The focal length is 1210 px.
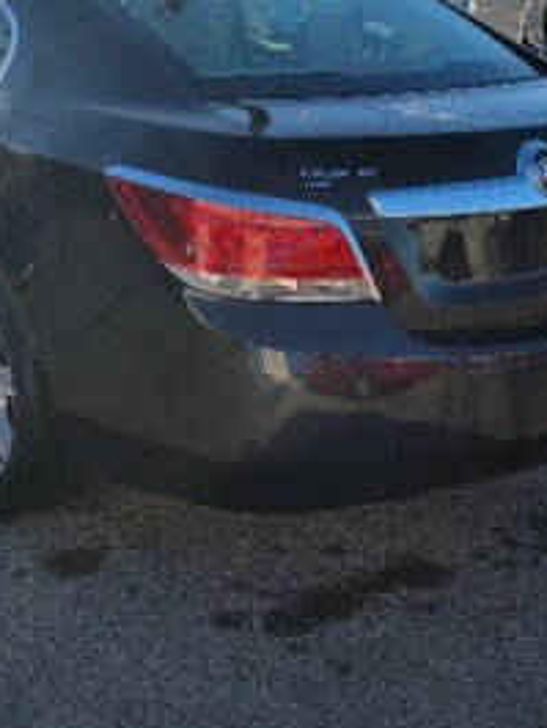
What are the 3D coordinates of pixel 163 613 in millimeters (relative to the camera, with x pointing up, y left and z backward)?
(-616, 274, -3034)

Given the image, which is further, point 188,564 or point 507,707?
point 188,564

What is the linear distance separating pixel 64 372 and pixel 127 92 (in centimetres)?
70

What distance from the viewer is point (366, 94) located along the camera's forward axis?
3086 mm

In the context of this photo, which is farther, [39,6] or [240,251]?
[39,6]

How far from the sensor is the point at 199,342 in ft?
8.67

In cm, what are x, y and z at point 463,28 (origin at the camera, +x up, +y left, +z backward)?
(106, -59, -383)

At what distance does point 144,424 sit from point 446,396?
687mm

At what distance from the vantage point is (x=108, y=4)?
126 inches

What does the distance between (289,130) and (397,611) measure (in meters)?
1.23

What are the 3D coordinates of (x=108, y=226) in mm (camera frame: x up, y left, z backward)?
(316, 379, -2757)

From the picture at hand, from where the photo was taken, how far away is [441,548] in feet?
11.2

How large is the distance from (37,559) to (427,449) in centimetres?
114

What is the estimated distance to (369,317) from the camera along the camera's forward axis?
8.66 feet

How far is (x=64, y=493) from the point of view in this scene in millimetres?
3320

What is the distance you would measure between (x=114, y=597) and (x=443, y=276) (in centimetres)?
117

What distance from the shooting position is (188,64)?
3038 millimetres

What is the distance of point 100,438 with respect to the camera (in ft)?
9.64

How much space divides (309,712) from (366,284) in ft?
3.07

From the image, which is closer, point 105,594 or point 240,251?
point 240,251

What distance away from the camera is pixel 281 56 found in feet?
10.7
